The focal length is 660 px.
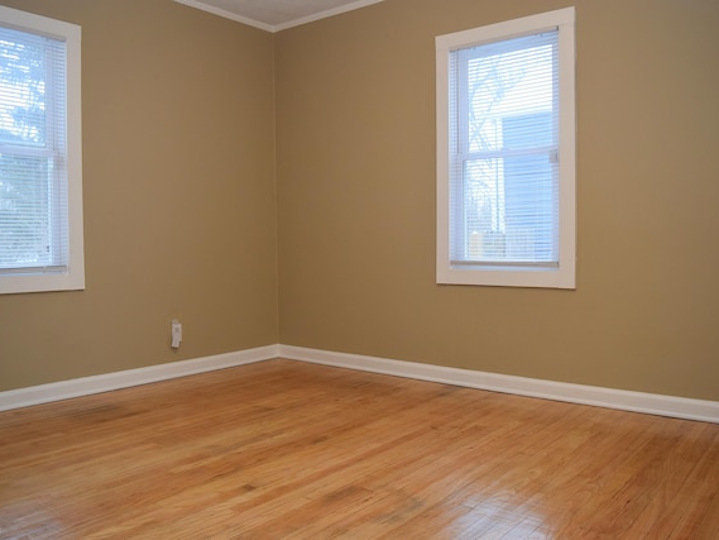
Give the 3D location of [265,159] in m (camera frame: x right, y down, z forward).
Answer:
(-0.77, -0.91, 5.42)

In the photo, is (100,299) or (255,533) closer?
(255,533)

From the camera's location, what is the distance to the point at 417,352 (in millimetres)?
4699

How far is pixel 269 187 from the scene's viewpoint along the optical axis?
5.46m

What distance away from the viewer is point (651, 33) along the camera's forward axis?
143 inches

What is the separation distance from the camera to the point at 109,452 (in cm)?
312

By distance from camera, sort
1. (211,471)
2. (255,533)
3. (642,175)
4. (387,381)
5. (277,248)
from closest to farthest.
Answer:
(255,533), (211,471), (642,175), (387,381), (277,248)

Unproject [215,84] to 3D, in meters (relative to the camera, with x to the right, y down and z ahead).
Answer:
(-1.10, -1.42, 5.01)

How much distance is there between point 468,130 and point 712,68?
1502 millimetres

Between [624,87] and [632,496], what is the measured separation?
231 centimetres

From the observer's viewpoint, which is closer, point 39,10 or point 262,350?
point 39,10

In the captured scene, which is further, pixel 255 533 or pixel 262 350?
pixel 262 350

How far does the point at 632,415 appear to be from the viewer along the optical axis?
3669 millimetres

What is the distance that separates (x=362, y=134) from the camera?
4.95m

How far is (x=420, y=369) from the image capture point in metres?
4.67

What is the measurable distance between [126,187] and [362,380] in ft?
6.86

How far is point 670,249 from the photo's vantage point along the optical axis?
360cm

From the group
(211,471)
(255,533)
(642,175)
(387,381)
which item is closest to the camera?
(255,533)

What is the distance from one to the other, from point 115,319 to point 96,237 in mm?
564

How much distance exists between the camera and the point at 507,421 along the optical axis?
3574mm

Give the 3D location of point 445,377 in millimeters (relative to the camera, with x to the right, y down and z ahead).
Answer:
(595, 743, 4529)

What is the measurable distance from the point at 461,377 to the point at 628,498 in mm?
1990

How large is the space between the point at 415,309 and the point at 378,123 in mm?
1401
